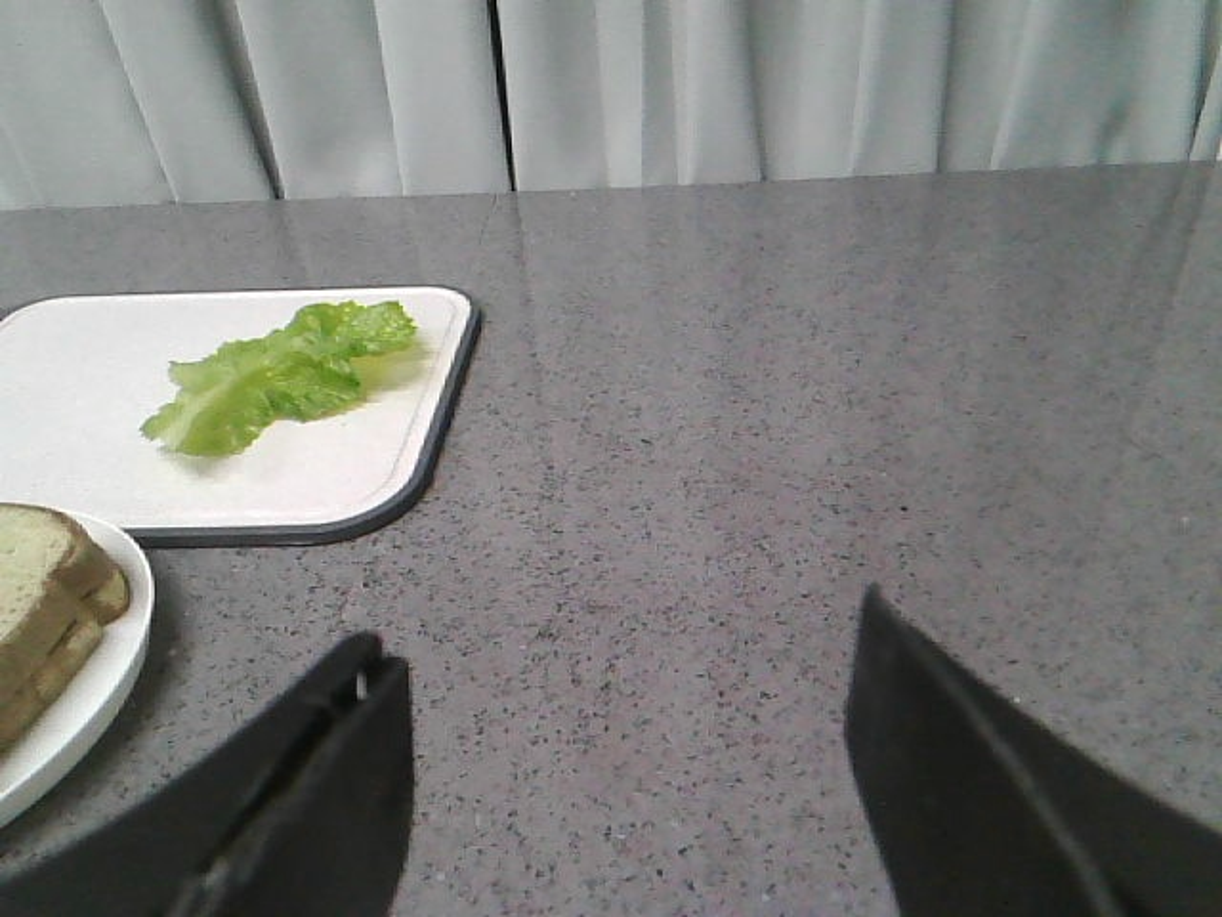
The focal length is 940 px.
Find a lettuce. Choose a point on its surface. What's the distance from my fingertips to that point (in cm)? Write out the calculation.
Where the fingertips would meet: pixel (629, 694), depth ≈ 11.7 cm
Lettuce: pixel (294, 373), depth ≈ 49.9 cm
Forward = object depth - fingertip depth = 49.9 - 11.7 = 38.2 cm
Right of the fingertips ≈ -16.7 cm
Down from the fingertips ≈ -6.5 cm
Straight-line distance = sqrt(forward^2 + right^2 + down^2) = sqrt(38.2^2 + (-16.7)^2 + (-6.5)^2) = 42.2 cm
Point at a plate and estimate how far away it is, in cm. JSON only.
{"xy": [79, 717], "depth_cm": 33.8}
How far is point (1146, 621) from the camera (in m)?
0.353
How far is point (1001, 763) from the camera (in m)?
0.079
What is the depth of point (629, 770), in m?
0.313
